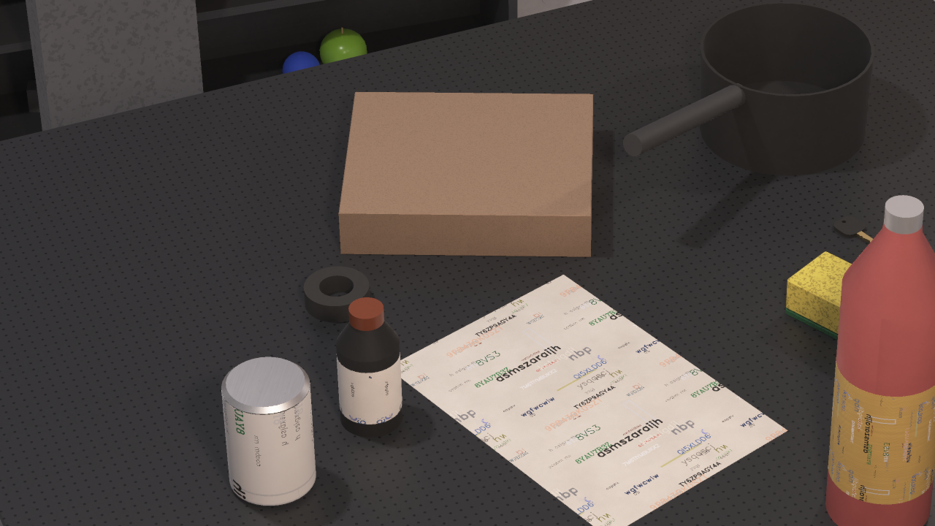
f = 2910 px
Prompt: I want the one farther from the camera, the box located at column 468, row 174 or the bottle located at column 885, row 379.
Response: box

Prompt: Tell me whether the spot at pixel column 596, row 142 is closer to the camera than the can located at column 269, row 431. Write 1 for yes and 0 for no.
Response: 0

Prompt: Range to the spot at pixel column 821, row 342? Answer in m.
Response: 2.63

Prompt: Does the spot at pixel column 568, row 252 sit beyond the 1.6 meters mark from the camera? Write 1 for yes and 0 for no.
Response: 1

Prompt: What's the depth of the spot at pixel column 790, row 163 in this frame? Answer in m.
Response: 2.83

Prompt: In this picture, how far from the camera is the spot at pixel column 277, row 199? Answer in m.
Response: 2.82

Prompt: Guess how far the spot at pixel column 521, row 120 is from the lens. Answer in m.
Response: 2.83

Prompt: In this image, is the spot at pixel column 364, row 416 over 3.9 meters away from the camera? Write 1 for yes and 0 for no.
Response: 0

